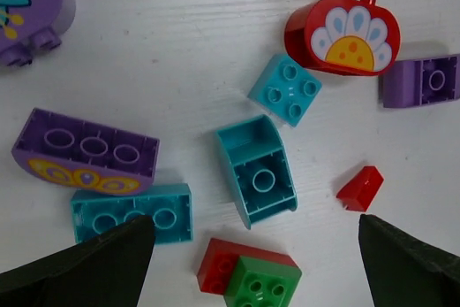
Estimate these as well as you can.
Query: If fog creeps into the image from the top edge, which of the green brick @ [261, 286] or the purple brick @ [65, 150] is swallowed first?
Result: the purple brick
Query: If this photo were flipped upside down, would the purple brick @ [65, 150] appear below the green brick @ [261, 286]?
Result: yes
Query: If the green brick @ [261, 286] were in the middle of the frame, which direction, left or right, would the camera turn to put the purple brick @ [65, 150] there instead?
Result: left
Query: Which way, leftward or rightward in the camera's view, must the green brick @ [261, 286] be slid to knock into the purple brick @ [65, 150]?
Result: leftward
